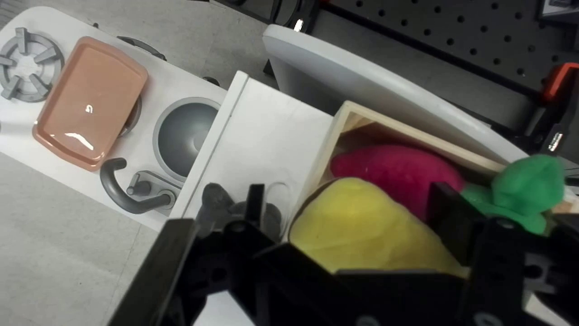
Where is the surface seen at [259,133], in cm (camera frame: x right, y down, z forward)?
(-2.1, -2.1, 23.8)

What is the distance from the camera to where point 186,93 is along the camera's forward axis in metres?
0.61

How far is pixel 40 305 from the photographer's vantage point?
3.588ft

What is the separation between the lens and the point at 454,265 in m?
0.14

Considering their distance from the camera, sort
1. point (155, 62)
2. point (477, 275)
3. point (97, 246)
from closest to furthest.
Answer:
point (477, 275)
point (155, 62)
point (97, 246)

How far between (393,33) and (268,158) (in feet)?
0.69

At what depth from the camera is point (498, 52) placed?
13.20 inches

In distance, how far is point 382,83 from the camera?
18.3 centimetres

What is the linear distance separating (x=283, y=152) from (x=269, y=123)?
0.076 ft

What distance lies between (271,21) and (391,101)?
217 millimetres

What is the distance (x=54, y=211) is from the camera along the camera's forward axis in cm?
108.2

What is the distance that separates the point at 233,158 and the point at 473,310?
188mm

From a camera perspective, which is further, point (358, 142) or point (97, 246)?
point (97, 246)

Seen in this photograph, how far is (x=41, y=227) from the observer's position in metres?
1.09

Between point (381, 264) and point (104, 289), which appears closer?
point (381, 264)

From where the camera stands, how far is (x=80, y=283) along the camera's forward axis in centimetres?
108.3

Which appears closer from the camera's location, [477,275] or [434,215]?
[477,275]

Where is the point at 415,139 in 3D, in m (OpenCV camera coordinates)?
(0.068, -0.013, 0.178)

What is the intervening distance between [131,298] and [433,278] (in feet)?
0.27

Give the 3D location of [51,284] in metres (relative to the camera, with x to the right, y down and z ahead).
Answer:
(-0.778, 0.398, 1.089)

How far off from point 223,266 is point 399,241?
0.233 ft

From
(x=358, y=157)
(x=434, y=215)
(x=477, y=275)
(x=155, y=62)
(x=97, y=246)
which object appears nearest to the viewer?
(x=477, y=275)

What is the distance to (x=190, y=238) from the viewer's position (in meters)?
0.11
